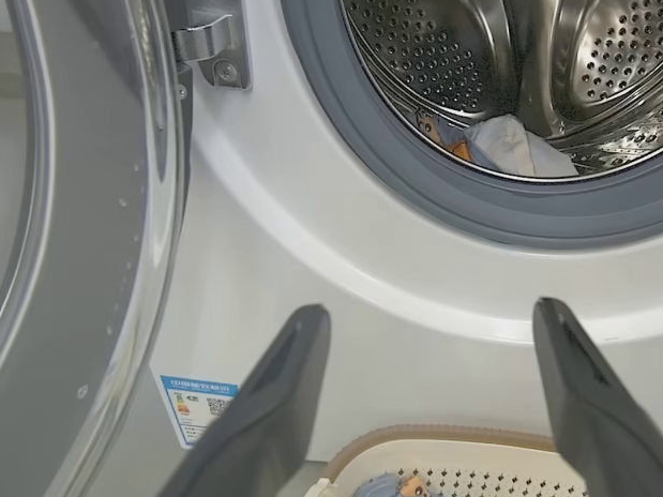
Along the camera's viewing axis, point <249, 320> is 41.1 cm out.
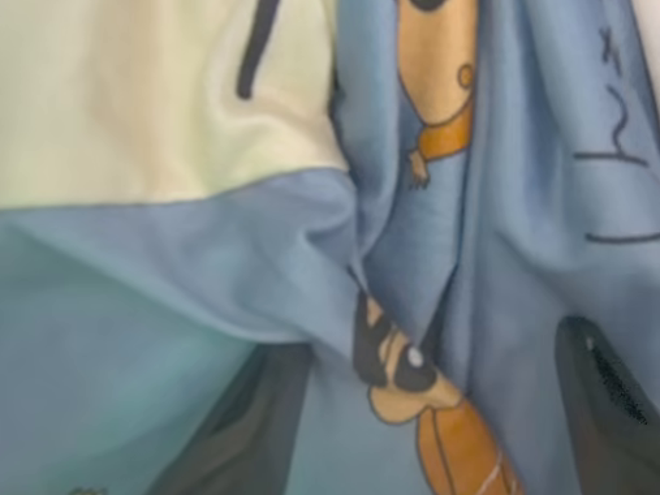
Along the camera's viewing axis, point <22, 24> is 8.2 cm out.
